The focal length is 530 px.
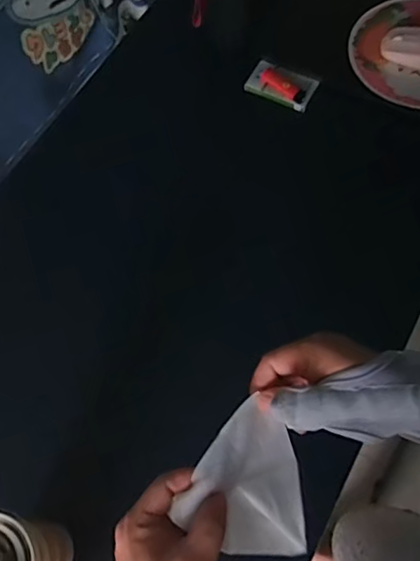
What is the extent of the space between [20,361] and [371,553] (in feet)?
1.573

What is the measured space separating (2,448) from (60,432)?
61 mm

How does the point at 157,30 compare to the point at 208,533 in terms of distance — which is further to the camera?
the point at 157,30

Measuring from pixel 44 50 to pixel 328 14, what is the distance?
762mm

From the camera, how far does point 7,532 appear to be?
427 mm

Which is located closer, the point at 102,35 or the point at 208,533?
the point at 208,533

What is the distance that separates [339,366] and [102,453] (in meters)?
0.340

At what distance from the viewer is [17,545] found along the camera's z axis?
0.428 meters

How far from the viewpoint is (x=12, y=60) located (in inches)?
50.22

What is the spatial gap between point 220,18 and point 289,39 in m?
0.176

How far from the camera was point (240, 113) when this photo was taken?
2.909 feet

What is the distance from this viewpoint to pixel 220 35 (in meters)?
0.846

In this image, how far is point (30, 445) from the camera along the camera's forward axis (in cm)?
58.3

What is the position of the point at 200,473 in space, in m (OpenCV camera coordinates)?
(-0.007, 0.133, 0.371)

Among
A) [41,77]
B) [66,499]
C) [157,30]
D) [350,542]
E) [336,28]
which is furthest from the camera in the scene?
[41,77]

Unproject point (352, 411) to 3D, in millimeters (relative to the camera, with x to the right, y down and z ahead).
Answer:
(99, 90, 368)

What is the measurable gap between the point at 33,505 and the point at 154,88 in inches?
25.05

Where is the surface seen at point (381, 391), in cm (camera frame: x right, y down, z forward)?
(11.7, 7.6, 36.5)

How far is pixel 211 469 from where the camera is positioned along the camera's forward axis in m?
0.370

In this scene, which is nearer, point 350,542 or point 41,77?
point 350,542

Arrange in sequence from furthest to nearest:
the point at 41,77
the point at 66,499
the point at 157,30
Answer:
the point at 41,77
the point at 157,30
the point at 66,499

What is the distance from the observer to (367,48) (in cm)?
77.0

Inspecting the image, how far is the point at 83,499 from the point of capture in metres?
0.586
